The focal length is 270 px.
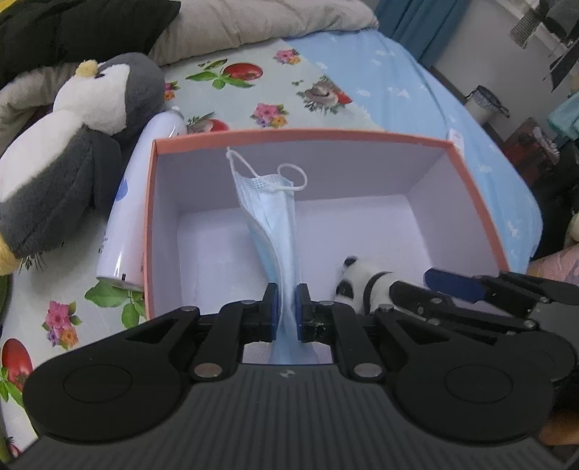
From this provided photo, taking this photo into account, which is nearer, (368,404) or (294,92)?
(368,404)

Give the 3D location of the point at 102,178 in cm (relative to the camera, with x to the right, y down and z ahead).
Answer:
(-20.0, -5.3, 23.7)

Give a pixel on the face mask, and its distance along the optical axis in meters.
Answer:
(271, 224), 0.170 meters

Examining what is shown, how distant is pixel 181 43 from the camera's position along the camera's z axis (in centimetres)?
35.3

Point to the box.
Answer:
[325, 134]

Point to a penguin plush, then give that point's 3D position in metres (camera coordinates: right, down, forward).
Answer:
(72, 152), at (-0.214, -0.074, 0.197)

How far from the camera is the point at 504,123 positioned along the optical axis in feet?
4.610

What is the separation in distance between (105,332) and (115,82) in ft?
0.892

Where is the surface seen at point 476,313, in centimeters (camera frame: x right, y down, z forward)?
(10.5, 4.8, 12.0)

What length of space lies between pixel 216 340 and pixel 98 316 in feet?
0.792

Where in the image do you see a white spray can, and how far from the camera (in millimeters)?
[130, 216], 224 millimeters

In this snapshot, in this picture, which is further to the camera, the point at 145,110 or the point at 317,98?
the point at 317,98

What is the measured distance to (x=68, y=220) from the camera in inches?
7.97

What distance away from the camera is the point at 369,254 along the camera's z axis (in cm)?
31.1

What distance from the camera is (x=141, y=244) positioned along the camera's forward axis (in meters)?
0.222

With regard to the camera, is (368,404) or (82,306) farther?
(82,306)

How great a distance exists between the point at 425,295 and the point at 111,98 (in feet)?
1.133

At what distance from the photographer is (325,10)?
0.485 m

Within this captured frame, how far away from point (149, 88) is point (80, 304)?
0.855 feet

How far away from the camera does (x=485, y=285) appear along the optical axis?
0.157 meters

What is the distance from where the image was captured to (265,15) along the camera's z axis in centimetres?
42.4
